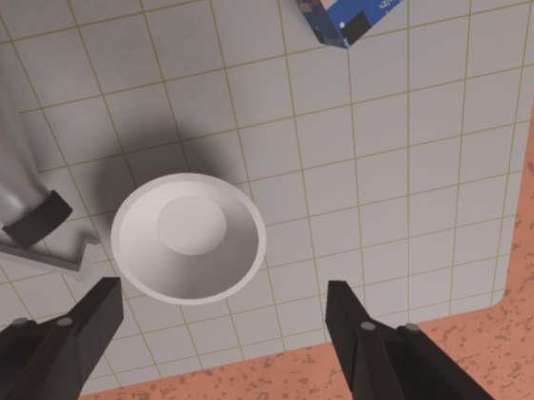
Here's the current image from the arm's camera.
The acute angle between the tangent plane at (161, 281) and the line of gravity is 38°.
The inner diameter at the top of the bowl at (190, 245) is 7.7 centimeters.
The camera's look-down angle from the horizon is 64°.
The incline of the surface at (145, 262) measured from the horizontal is 51°.
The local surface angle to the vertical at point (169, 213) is 90°.
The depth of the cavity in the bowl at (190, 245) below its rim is 2.2 centimeters.
